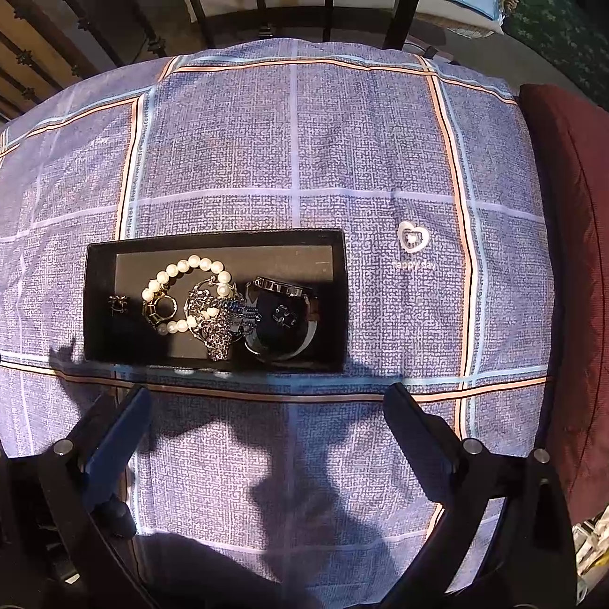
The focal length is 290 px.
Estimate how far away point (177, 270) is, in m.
0.23
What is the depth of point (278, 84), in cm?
22.9
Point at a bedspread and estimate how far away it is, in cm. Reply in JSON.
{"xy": [284, 479], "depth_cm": 21.7}
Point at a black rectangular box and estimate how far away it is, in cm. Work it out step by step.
Location: (309, 258)
Opposite edges: (215, 233), (215, 369)
Apparent span = 369 − 233 = 136 px
True span ≈ 10.9 cm
Distance = focal length × true span / apparent span = 290 × 10.9 / 136 = 23.2 cm
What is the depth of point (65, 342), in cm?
23.7
